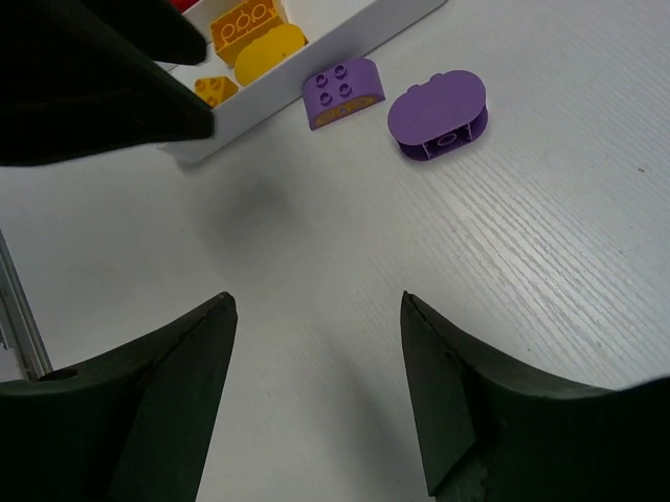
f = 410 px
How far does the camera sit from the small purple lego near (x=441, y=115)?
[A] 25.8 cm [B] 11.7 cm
[A]
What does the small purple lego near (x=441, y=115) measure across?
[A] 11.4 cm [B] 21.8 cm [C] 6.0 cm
[C]
